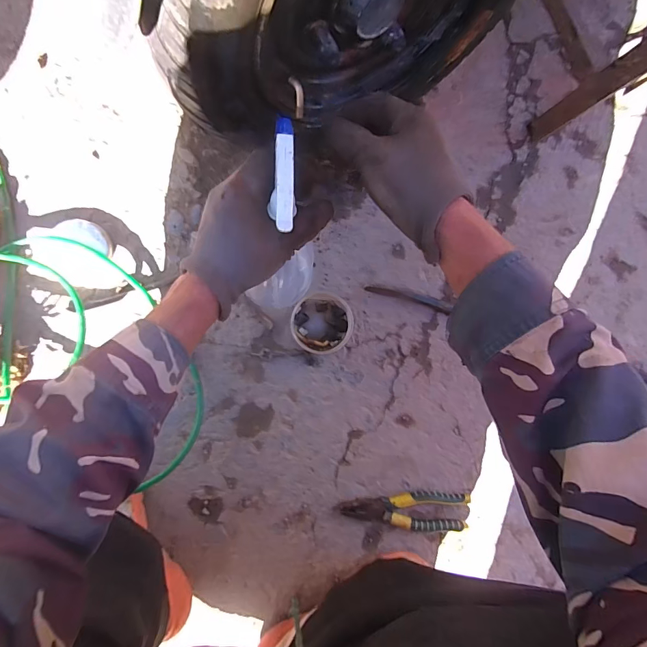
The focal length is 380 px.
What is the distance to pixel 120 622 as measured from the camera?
398mm

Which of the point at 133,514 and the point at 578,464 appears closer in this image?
the point at 578,464

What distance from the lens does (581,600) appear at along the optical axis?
22.4cm

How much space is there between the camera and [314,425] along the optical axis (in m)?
0.56

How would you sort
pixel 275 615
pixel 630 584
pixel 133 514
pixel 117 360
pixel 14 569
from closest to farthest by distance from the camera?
pixel 630 584 → pixel 14 569 → pixel 117 360 → pixel 133 514 → pixel 275 615

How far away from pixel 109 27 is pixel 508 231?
1.835 ft

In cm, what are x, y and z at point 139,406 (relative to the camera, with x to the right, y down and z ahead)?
(-14.3, 6.4, 29.9)

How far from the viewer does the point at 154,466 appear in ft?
1.75

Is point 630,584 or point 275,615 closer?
point 630,584

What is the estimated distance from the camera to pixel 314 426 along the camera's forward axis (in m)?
0.56

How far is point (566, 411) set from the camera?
0.807 ft

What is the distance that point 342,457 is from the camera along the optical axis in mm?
570

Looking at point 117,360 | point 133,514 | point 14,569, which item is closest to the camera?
point 14,569

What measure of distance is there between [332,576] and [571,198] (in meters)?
0.68

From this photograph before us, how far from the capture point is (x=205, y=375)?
0.55m

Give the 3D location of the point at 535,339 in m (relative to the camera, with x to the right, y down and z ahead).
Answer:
(0.139, 0.011, 0.252)

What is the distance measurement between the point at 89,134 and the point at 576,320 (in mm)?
621

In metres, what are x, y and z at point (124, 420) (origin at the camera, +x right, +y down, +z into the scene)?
(-0.152, 0.074, 0.295)

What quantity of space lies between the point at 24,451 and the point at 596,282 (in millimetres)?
744

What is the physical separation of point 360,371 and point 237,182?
33.7cm

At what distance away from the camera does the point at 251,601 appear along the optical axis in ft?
1.81

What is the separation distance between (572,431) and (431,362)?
0.34m

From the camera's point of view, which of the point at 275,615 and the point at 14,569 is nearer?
the point at 14,569
